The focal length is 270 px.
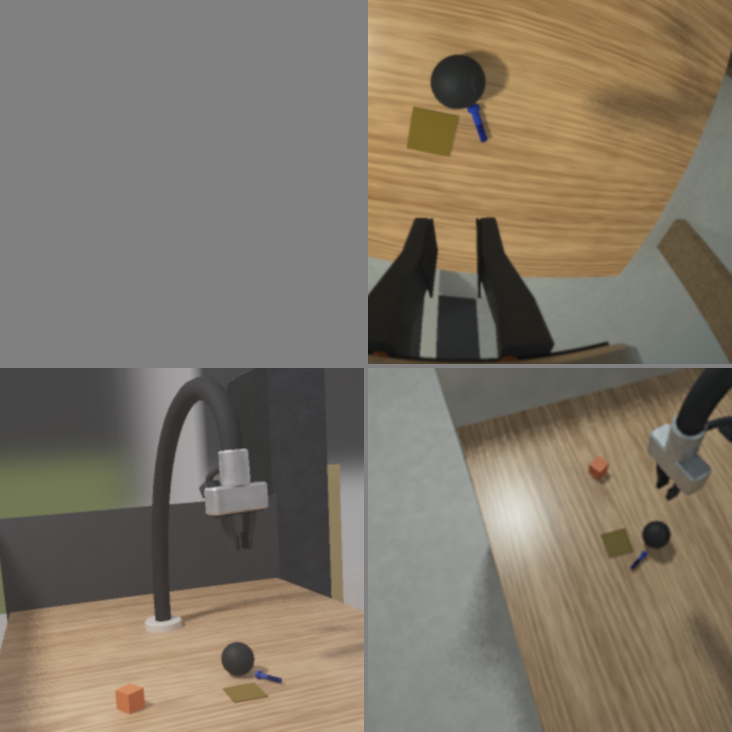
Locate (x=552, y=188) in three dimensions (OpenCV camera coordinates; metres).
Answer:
(0.004, 0.010, 0.418)

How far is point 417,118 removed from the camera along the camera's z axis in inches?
11.73

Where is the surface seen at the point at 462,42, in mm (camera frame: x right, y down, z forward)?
(-95, -159, 268)

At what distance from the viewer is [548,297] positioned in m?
2.121

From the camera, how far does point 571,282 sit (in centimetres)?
207.9

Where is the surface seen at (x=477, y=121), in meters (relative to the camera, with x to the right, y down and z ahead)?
(-0.087, -0.073, 0.314)

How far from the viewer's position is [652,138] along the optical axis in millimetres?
425

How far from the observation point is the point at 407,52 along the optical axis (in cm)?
25.3

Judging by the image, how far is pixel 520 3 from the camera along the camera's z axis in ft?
0.863

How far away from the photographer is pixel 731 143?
1.816 meters

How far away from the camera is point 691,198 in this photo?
196.6 centimetres

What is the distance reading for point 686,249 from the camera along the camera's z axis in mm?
1870
